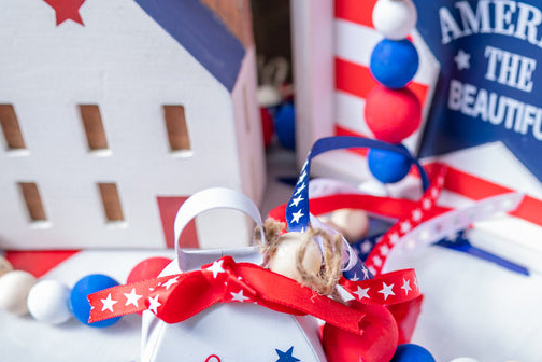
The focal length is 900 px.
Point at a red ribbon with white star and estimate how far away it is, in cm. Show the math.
Pixel: (247, 290)
Edges: (88, 296), (418, 293)
Span in pixels = √((418 − 88)² + (296 − 293)²) = 330 px
Real span ≈ 11.3 cm
Depth = focal length × real span ÷ span in pixels = 900 × 11.3 ÷ 330 = 30.8 cm
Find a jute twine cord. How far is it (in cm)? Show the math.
Pixel: (310, 237)
Edges: (258, 227), (341, 274)
Span in pixels = √((341 − 258)² + (274 − 227)²) = 95 px
Real span ≈ 3.3 cm
Depth = focal length × real span ÷ span in pixels = 900 × 3.3 ÷ 95 = 31.3 cm
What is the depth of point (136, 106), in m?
0.385
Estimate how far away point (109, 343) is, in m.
0.389
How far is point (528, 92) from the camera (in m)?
0.412
